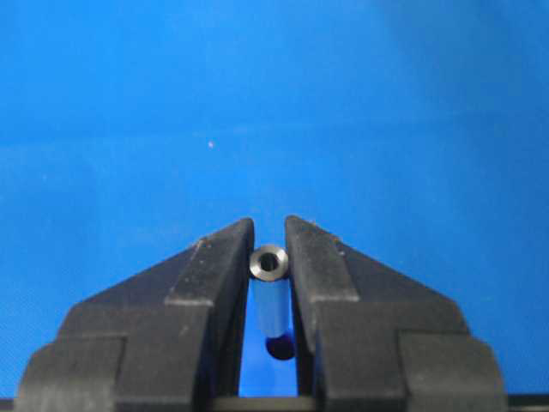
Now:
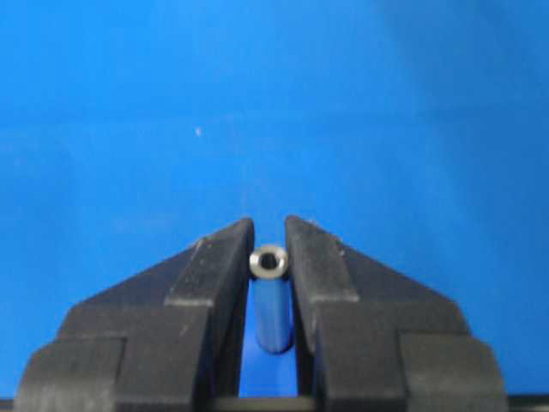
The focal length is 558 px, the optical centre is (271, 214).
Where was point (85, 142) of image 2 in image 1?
[111, 159]
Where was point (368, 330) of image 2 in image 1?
on the gripper
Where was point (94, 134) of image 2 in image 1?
[119, 151]
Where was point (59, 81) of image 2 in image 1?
[85, 100]
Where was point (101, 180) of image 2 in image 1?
[127, 196]
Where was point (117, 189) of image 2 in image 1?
[142, 204]
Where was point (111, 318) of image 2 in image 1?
on the gripper
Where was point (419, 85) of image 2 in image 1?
[423, 100]
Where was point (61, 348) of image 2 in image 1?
on the gripper
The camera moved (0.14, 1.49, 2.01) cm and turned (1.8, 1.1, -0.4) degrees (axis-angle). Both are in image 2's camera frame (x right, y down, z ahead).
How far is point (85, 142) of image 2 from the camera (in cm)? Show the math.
In image 1: (111, 159)
Lens distortion: small
Corrected for the turn = (111, 159) rotated by (-1.8, -1.1, 0.4) degrees = (100, 175)
Shift in y = 175 - 142 = 33 px
Pixels from centre = 175 - 214 = -39 px
Depth = (focal length * move down - pixels from centre * move ahead) / shift = (558 * 1.49 - (-39) * 2.01) / 33 = (831.42 - (-78.39)) / 33 = 909.81 / 33 = 27.6 cm
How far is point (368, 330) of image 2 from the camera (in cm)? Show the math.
In image 1: it moves with the camera, so can't triangulate
Estimated depth: about 8.4 cm
